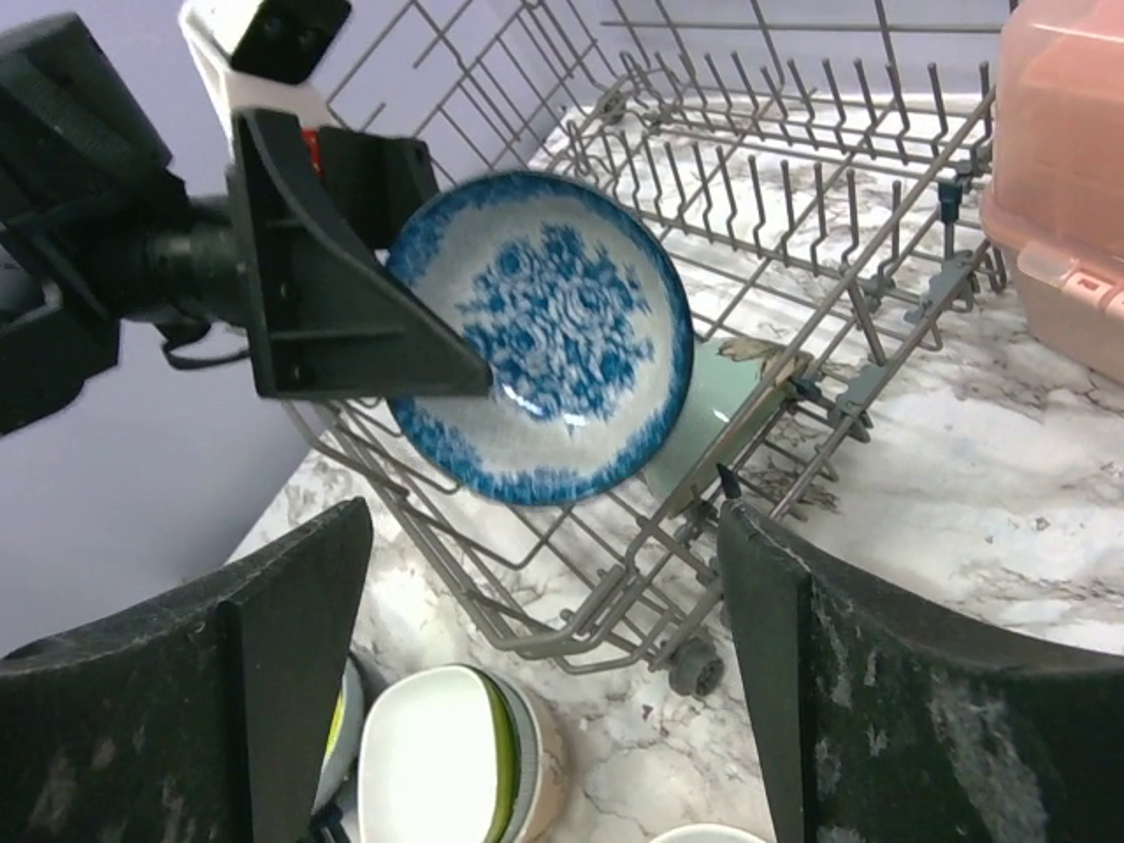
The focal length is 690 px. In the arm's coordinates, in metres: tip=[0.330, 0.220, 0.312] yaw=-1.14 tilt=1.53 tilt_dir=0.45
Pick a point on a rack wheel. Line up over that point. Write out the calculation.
Rack wheel: at (696, 671)
Spot straight below the gripper: (856, 763)
Offset right in the image: about -0.070 m
Offset up in the image: about 0.052 m
Image right, in the arm's axes = (cos(yaw), sin(yaw)) = (cos(-1.14), sin(-1.14)) = (0.418, -0.909)
Image up, in the arm's axes = (-sin(yaw), cos(yaw)) = (0.909, 0.418)
Move = offset right * image right + offset up * image up = -0.070 * (0.418, -0.909) + 0.052 * (0.909, 0.418) = (0.018, 0.085) m
Goal = tip + move = (0.330, 0.220) + (0.018, 0.085) = (0.348, 0.305) m
Length of the move = sqrt(0.018^2 + 0.085^2) = 0.087 m
Lined up before moving (within 0.02 m)? 0.087 >= 0.02, so no
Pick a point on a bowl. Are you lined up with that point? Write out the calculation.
Bowl: at (536, 267)
Spot straight below the gripper: (856, 763)
Offset right in the image: about -0.023 m
Offset up in the image: about 0.125 m
Image right, in the arm's axes = (cos(yaw), sin(yaw)) = (cos(-1.14), sin(-1.14)) = (0.418, -0.909)
Image up, in the arm's axes = (-sin(yaw), cos(yaw)) = (0.909, 0.418)
Move = offset right * image right + offset up * image up = -0.023 * (0.418, -0.909) + 0.125 * (0.909, 0.418) = (0.104, 0.073) m
Goal = tip + move = (0.330, 0.220) + (0.104, 0.073) = (0.434, 0.293) m
Length of the move = sqrt(0.104^2 + 0.073^2) = 0.127 m
Lined up (within 0.02 m)? 0.127 >= 0.02, so no
